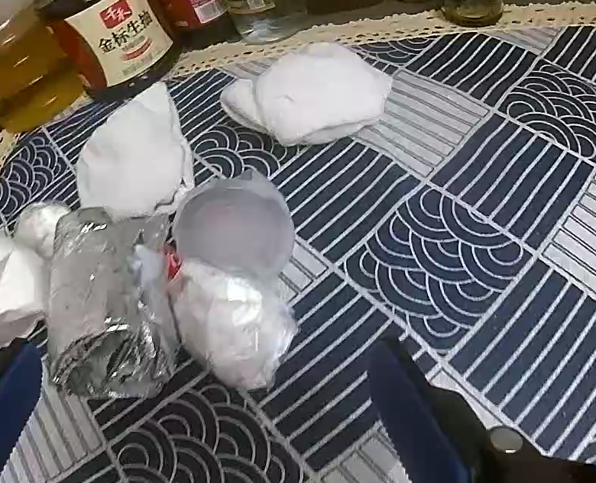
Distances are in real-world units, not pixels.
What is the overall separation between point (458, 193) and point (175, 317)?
0.160 m

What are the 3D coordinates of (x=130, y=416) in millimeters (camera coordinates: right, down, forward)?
(-81, 90, 215)

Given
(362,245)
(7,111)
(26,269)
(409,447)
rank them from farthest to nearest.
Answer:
1. (7,111)
2. (362,245)
3. (26,269)
4. (409,447)

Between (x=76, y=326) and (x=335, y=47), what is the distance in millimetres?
216

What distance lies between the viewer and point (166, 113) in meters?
0.278

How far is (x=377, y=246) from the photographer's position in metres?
0.240

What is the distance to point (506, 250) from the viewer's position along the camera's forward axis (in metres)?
0.220

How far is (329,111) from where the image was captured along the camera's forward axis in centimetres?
25.8

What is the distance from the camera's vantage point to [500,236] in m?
0.224

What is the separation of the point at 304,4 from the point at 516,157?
0.737ft

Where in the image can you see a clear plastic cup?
(234, 222)

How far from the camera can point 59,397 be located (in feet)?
0.753

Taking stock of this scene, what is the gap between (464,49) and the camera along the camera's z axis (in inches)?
12.16

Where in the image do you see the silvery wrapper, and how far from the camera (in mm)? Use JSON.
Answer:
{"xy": [114, 310], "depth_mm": 169}

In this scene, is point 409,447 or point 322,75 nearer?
point 409,447

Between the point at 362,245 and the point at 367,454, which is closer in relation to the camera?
the point at 367,454

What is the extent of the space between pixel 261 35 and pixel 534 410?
1.094 ft

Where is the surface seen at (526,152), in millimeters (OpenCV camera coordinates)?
(135, -48, 248)

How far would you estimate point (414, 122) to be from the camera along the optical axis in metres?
0.281
